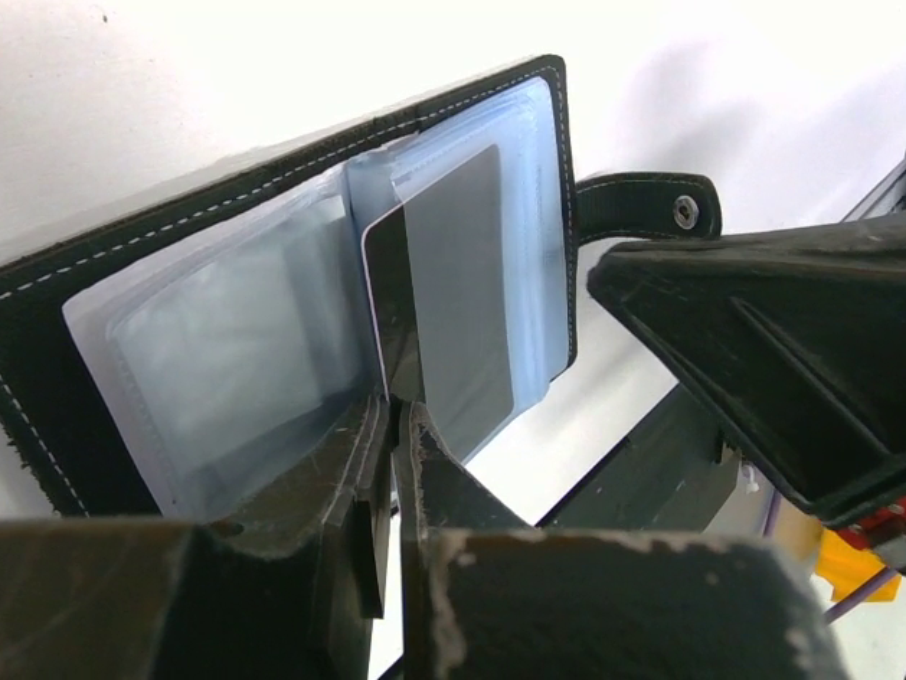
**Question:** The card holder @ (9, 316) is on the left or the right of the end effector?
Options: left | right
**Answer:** left

